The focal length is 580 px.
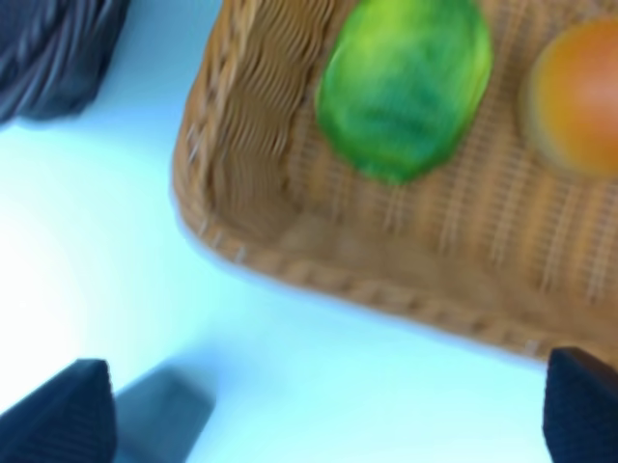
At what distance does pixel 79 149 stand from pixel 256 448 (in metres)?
0.163

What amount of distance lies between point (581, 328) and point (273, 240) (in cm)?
12.5

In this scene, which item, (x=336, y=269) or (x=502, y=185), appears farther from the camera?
(x=502, y=185)

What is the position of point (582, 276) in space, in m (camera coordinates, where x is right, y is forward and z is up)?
(0.126, 0.269, -0.019)

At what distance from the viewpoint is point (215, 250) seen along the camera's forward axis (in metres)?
0.199

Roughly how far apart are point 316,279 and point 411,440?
12.2cm

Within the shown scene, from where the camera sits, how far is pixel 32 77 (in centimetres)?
20.7

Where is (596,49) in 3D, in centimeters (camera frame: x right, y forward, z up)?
(11.3, 22.9, 7.2)

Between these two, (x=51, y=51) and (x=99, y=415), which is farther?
(x=51, y=51)

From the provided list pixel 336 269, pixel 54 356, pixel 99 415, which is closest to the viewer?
pixel 99 415

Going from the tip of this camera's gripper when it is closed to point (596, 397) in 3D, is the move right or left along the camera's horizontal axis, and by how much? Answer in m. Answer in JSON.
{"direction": "right", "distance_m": 0.044}

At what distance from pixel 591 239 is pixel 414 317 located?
119 mm

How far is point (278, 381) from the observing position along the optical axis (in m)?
0.275

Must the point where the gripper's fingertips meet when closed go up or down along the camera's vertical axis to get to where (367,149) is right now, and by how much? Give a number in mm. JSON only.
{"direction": "up", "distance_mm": 65}

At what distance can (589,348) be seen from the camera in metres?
0.213

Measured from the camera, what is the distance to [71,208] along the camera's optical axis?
273mm

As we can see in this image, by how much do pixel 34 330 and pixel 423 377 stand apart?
0.183 m

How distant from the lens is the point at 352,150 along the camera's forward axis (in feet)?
0.793

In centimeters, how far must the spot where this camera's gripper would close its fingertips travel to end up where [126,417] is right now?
11.5

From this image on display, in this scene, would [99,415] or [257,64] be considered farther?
[257,64]

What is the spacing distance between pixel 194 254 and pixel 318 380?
0.084 m

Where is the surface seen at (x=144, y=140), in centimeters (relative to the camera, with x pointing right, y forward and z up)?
(-7.8, 27.7, 4.5)

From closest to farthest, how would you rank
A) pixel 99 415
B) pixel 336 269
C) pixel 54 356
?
pixel 99 415, pixel 336 269, pixel 54 356

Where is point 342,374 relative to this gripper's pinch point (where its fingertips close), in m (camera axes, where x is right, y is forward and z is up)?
(0.012, 0.158, -0.036)

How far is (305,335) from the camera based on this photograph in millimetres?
278

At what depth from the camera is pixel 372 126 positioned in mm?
228

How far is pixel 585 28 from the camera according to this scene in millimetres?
238
